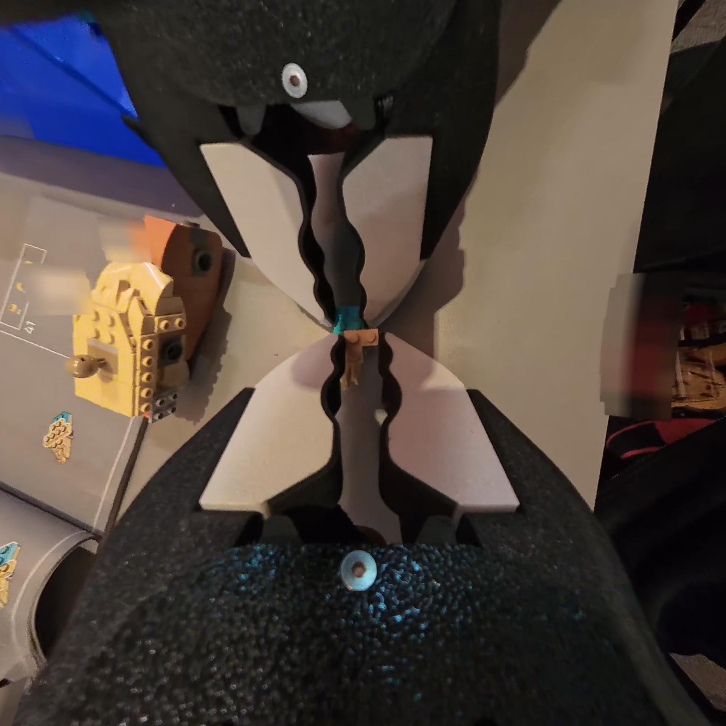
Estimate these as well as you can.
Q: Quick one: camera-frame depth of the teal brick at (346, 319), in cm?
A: It's 16.0 centimeters away.
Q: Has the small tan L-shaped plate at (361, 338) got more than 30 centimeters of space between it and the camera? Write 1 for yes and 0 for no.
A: 0
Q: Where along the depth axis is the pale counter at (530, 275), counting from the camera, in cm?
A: Looks like 16.3 centimeters.
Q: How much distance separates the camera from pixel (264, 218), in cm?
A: Close to 10.6 centimeters.
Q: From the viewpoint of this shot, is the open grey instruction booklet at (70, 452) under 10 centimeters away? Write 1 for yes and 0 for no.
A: 0
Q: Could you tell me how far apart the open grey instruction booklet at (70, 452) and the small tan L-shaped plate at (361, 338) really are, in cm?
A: Around 19.8 centimeters, point to point.
